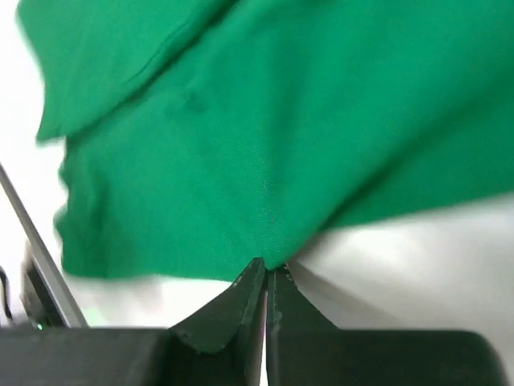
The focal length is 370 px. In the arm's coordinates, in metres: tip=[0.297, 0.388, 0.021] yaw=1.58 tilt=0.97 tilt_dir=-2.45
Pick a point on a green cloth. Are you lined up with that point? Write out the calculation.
Green cloth: at (233, 130)
Spot straight below the gripper: (274, 269)
Error right in the picture ≈ -0.022 m
Error up in the picture ≈ 0.057 m
Picture right, in the arm's axes = (cos(yaw), sin(yaw)) = (cos(1.58), sin(1.58)) = (-0.009, 1.000)
Picture up, in the arm's axes = (-sin(yaw), cos(yaw)) = (-1.000, -0.009)
Move = error right × picture right + error up × picture up = -0.022 × (-0.009, 1.000) + 0.057 × (-1.000, -0.009) = (-0.057, -0.023) m
New position = tip + move = (0.297, 0.388) + (-0.057, -0.023) = (0.240, 0.365) m
Length of the move = √((-0.057)² + (-0.023)²) = 0.061 m
Lined up (within 0.02 m)? 0.061 ≥ 0.02, so no
